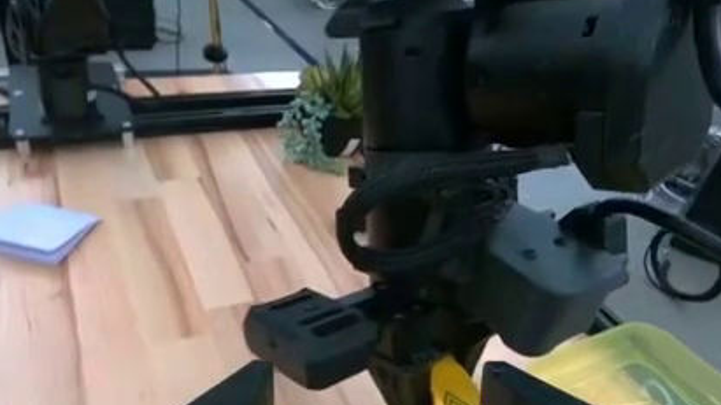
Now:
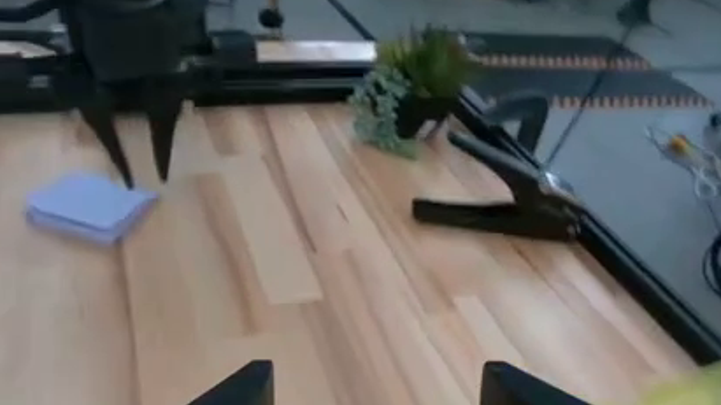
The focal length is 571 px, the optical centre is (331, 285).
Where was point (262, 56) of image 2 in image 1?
[198, 89]
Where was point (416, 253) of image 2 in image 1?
[340, 257]
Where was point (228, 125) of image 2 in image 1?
[167, 153]
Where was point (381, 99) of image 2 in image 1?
[306, 121]
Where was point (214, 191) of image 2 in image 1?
[154, 213]
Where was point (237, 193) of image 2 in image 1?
[175, 213]
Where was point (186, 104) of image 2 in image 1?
[127, 136]
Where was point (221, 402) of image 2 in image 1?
on the gripper
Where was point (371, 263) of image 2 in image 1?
[298, 268]
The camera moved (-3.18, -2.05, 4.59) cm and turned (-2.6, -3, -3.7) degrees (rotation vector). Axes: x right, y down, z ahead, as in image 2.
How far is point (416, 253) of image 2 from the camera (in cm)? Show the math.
In image 1: (340, 257)
Lens distortion: small
Without the rotation = (340, 257) rotated by (2.6, 3, 3.7) degrees = (373, 232)
Disparity in x = 373 - 416 = -43 px
Pixels from centre = 373 - 331 = 42 px
Depth = (focal length · move right - pixels from centre · move ahead) / disparity = (571 · (-3.18) - 42 · 4.59) / (-43) = (-1815.78 - 192.78) / (-43) = -2008.56 / (-43) = 46.7 cm
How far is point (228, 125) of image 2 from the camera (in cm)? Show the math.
In image 1: (167, 153)
Lens distortion: small
Without the rotation = (167, 153) rotated by (2.6, 3, 3.7) degrees = (207, 118)
Disparity in x = 207 - 228 = -21 px
Pixels from centre = 207 - 331 = -124 px
Depth = (focal length · move right - pixels from centre · move ahead) / disparity = (571 · (-3.18) - (-124) · 4.59) / (-21) = (-1815.78 - (-569.16)) / (-21) = -1246.62 / (-21) = 59.4 cm
